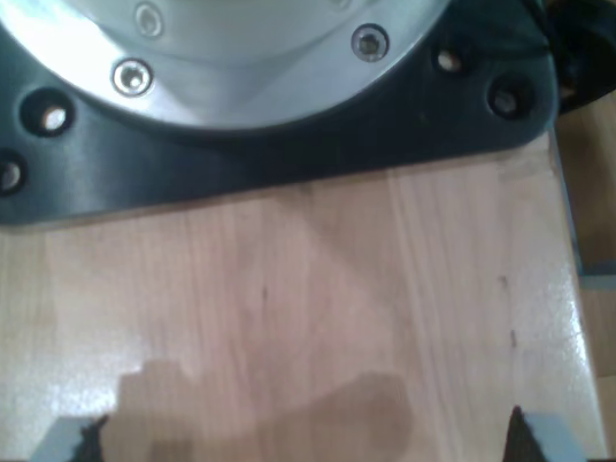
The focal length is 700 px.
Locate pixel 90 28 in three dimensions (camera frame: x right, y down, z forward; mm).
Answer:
(-39, -37, 129)

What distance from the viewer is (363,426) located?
171 mm

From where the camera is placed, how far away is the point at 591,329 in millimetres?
950

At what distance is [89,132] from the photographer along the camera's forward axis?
0.511 feet

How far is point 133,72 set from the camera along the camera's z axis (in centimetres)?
14.5

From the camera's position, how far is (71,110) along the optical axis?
0.157 metres

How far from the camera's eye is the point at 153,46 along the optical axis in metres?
0.123

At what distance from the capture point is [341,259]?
17.3cm

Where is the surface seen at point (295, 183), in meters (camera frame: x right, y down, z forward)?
(-0.003, -0.011, 0.167)

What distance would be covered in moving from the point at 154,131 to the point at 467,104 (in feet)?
0.246

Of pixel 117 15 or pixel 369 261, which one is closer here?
pixel 117 15

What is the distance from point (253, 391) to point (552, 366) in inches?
2.91

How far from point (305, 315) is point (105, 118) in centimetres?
6.5

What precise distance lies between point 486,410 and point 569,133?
2.907 ft

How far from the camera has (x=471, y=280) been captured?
173 mm

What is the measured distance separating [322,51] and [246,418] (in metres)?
0.090

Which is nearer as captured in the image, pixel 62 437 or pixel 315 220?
pixel 62 437

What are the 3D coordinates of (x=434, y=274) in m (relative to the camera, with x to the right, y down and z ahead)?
(0.032, 0.011, 0.173)

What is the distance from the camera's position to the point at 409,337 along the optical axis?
17.2 centimetres

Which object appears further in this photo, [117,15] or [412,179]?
[412,179]

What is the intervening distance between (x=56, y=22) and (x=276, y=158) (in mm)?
54
